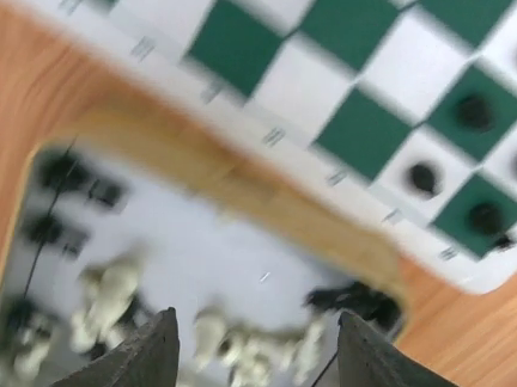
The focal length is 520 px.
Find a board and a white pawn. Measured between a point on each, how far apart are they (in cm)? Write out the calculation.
Board: pixel (326, 63), depth ≈ 23.5 cm
White pawn: pixel (210, 321), depth ≈ 30.1 cm
Gap in the image plane ≈ 13.9 cm
Depth gap = 30.1 - 23.5 = 6.6 cm
Total distance = sqrt(gap in the image plane^2 + depth gap^2) = sqrt(13.9^2 + 6.6^2) = 15.4 cm
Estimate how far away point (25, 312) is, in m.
0.311
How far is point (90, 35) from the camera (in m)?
0.239
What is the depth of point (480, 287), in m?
0.284
